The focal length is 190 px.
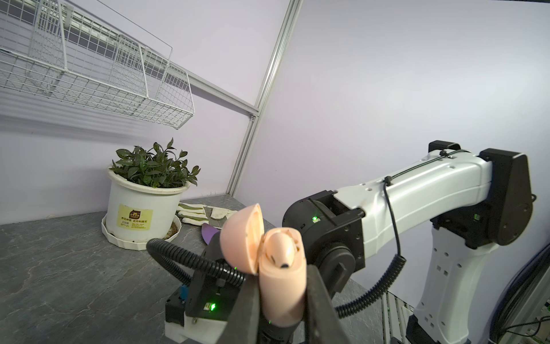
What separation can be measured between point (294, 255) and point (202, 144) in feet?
2.376

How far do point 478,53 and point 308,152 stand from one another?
1.952 feet

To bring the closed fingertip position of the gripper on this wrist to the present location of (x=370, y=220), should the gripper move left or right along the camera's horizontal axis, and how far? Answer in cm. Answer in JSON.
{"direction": "right", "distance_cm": 9.0}

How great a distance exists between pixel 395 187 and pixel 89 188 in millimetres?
660

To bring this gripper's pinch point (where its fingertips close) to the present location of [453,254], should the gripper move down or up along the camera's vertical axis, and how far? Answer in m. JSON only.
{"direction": "down", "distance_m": 0.068}

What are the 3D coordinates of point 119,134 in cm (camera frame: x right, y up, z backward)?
(-41.3, 8.6, -49.8)

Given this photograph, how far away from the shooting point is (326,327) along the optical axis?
6.0cm

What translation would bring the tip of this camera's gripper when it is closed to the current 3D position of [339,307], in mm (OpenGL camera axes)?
(58, -71, -87)

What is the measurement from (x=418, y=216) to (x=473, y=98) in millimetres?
627

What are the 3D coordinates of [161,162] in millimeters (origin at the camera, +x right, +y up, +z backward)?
(-258, 15, -425)

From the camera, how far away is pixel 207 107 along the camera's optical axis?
687mm

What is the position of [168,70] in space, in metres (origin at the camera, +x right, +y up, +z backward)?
(-0.286, 0.239, -0.499)

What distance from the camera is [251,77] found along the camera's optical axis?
2.631ft

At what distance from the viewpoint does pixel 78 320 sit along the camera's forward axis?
0.278 metres

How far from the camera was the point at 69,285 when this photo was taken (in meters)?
0.313

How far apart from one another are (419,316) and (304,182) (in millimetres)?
527

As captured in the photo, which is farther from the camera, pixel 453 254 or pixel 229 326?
pixel 453 254

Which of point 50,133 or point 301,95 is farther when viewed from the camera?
point 301,95

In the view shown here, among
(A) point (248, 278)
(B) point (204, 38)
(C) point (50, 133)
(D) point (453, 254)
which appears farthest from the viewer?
(B) point (204, 38)

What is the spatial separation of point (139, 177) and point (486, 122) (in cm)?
93.9

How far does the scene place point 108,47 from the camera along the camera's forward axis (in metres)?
0.401

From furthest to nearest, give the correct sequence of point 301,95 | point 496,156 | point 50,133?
point 301,95 > point 50,133 > point 496,156

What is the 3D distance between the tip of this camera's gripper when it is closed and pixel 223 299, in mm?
95

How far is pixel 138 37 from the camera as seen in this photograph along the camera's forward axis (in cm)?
43.6

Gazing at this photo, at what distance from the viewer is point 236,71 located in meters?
0.723

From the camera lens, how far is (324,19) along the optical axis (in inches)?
30.97

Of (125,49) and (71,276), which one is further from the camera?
(125,49)
